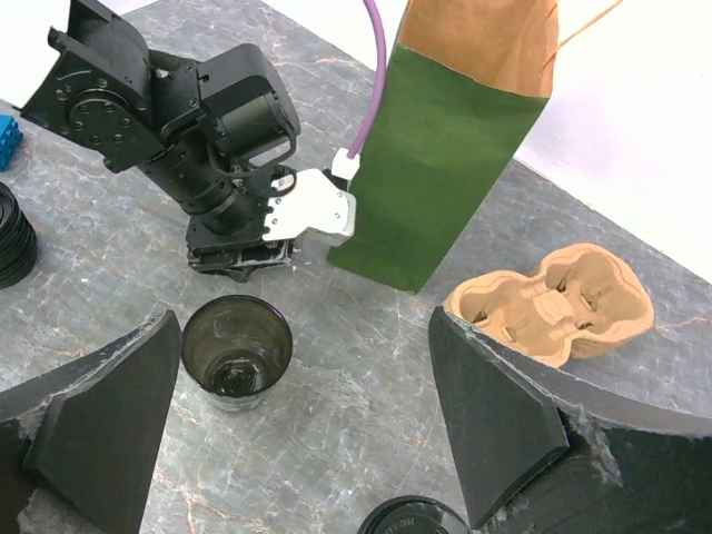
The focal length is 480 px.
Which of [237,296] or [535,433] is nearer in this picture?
[535,433]

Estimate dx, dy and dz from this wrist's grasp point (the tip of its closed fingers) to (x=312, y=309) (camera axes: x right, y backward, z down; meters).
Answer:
(-0.032, -0.362, 0.028)

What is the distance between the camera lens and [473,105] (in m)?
0.34

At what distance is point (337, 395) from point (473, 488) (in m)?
0.36

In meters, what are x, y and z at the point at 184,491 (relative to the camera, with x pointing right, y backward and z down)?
(-0.145, -0.391, 0.189)

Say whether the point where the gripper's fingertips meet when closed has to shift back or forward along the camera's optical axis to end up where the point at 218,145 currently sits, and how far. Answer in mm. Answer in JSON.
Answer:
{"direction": "forward", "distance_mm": 175}

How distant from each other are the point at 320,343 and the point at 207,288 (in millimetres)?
133

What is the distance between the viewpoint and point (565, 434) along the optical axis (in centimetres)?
7.4

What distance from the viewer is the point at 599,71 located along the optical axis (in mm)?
610

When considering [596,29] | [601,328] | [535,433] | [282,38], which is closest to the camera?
[535,433]

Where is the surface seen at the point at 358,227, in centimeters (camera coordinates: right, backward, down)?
(0.1, -48.1, -3.9)

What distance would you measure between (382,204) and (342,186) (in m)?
0.06

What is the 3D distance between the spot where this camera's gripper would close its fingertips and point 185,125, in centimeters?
21.4

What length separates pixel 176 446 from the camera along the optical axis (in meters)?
0.41

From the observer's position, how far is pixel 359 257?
0.52m

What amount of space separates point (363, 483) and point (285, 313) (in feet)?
0.59

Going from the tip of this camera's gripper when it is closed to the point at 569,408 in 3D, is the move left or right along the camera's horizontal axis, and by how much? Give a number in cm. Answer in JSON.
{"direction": "right", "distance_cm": 5.0}

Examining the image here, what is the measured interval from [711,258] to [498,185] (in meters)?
0.28

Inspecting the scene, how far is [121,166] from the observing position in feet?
1.00

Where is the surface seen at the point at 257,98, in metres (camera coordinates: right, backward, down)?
(-0.065, -0.308, -0.110)

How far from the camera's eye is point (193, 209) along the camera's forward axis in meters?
0.37

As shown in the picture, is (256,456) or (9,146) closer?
(256,456)

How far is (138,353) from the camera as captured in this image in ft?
0.35

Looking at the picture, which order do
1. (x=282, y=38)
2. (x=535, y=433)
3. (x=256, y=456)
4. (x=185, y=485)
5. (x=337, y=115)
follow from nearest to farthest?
(x=535, y=433) → (x=185, y=485) → (x=256, y=456) → (x=337, y=115) → (x=282, y=38)

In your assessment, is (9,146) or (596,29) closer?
(9,146)

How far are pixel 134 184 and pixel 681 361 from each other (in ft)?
2.18

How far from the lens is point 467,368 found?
0.12 meters
